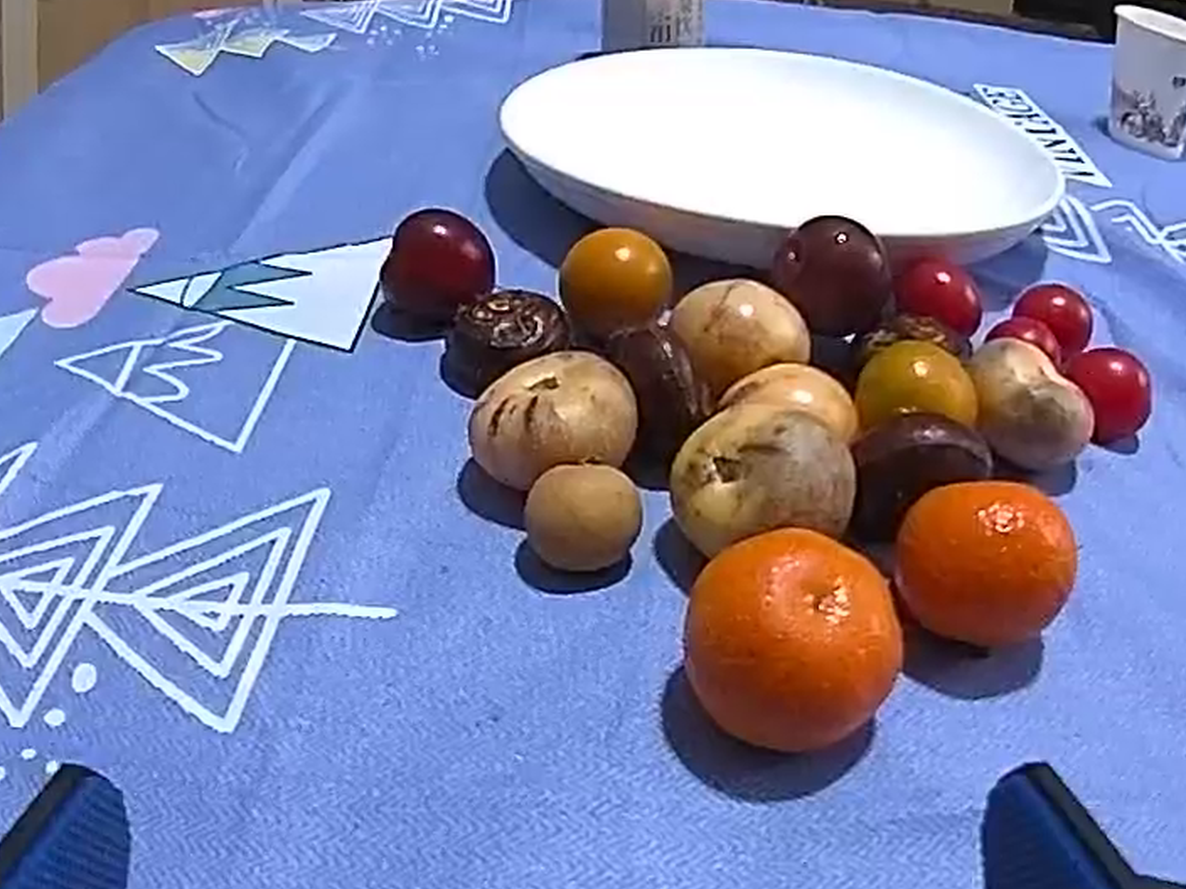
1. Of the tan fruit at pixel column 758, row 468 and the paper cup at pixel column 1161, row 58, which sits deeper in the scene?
The paper cup
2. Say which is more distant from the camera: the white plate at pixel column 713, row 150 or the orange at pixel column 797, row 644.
The white plate
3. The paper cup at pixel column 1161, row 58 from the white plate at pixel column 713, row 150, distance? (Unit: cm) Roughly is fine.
30 cm
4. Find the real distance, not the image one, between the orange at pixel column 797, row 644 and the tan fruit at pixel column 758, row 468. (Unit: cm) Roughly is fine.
6 cm
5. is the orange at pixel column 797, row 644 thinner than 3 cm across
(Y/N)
N
